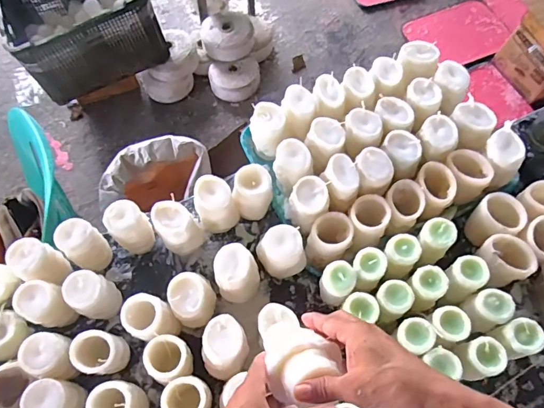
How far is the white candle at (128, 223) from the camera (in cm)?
71.9
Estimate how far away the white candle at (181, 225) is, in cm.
70.3
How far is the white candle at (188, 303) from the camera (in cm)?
67.6
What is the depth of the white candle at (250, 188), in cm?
71.4
